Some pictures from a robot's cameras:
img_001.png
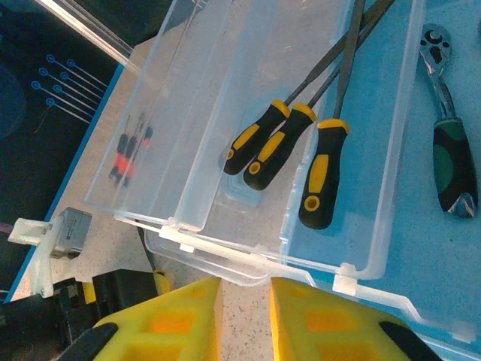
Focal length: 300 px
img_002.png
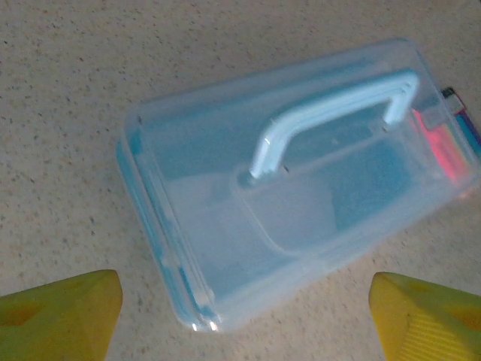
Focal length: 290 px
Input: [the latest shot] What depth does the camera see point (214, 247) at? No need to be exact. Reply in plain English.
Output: Looking through the camera, point (214, 247) is about 11 inches away.
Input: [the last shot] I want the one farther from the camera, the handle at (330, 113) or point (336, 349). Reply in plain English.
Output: Between point (336, 349) and the handle at (330, 113), the one that lies farther from the camera is point (336, 349).
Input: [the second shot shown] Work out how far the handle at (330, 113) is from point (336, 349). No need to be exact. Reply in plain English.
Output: The actual distance between the handle at (330, 113) and point (336, 349) is close to 10 inches.
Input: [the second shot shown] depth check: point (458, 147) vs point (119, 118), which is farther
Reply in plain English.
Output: Seen from the camera, of point (458, 147) and point (119, 118) the further one is point (458, 147).
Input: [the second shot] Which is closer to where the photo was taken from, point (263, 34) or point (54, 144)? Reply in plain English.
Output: Between point (263, 34) and point (54, 144), the one closer to the camera is point (54, 144).
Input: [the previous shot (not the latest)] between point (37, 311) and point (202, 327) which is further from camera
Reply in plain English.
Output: Comparing point (37, 311) with point (202, 327), the object at greater depth is point (37, 311).
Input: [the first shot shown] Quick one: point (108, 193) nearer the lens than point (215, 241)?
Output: no
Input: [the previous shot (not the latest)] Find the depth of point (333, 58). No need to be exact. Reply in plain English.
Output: The distance from the camera to point (333, 58) is 8 inches.
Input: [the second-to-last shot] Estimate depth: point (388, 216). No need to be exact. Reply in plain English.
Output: Along the camera's viewing axis, point (388, 216) is 5 inches out.
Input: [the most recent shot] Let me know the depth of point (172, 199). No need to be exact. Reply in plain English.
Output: Looking through the camera, point (172, 199) is about 11 inches away.
